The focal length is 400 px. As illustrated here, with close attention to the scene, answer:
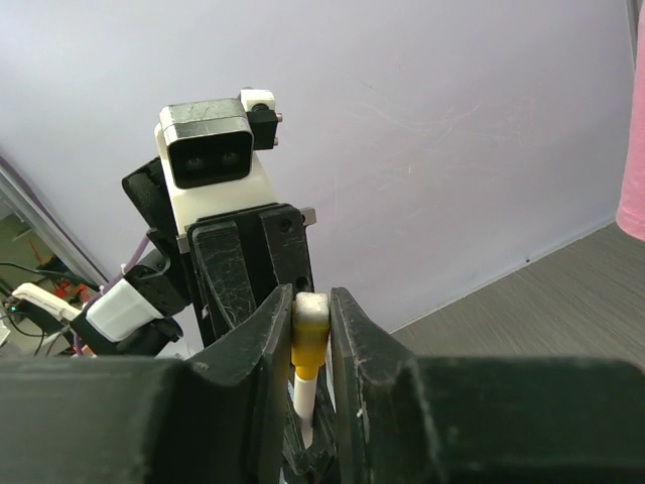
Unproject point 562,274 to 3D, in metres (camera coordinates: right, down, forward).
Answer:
(0.423, 0.049, 0.676)

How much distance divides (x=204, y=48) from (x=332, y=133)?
236 millimetres

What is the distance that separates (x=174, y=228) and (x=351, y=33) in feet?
1.55

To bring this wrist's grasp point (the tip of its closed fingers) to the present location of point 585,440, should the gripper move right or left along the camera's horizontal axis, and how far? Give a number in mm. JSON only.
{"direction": "right", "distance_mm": 23}

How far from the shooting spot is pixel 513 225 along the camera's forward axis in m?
0.78

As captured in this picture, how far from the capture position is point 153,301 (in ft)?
1.18

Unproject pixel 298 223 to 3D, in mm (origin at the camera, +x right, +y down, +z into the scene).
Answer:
(-10, -13, 218)

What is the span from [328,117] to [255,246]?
0.49m

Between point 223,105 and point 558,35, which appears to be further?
point 558,35

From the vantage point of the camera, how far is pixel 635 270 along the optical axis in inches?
24.12

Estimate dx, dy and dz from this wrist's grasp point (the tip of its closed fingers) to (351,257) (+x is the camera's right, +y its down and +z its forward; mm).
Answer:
(68, 4, 619)

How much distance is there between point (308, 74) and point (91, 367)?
65.7cm

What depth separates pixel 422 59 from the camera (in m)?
0.64

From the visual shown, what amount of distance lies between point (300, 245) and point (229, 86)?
0.49 meters

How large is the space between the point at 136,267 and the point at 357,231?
0.47 metres

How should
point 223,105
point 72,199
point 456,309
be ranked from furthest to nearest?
point 456,309
point 72,199
point 223,105

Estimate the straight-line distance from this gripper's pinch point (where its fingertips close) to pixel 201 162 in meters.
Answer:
0.10

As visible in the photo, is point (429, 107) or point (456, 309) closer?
point (429, 107)

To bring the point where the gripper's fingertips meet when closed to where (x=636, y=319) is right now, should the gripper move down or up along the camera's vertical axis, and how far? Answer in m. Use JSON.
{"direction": "down", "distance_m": 0.083}

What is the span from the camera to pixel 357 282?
79.3 centimetres

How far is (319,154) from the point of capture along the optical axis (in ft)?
2.23

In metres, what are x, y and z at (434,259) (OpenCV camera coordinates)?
(0.235, 0.026, 0.790)

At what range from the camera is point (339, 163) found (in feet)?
2.27

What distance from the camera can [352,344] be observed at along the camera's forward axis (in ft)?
0.29

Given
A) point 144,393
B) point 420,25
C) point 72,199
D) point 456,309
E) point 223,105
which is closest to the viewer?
point 144,393

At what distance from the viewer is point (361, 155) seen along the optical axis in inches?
27.17

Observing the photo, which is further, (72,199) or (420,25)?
(72,199)
